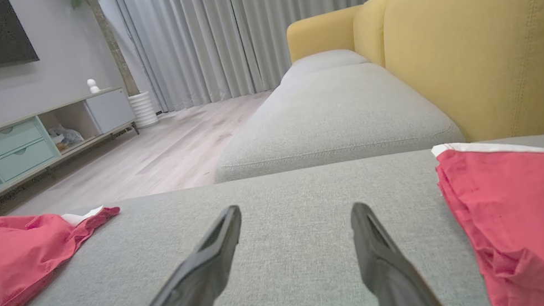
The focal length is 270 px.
distance camera the spot at pixel [79, 182]
In centimetres, please. Answer: 196 cm.
Depth estimate for the spot at pixel [58, 137], please. In centimetres, please. Answer: 232 cm.
Checking: how far is the spot at pixel [8, 204] from my camera right now (centimetres)? Answer: 191 cm.
Does the spot at pixel [23, 22] appear closer to the camera than the spot at pixel [410, 113] in this picture? Answer: No.
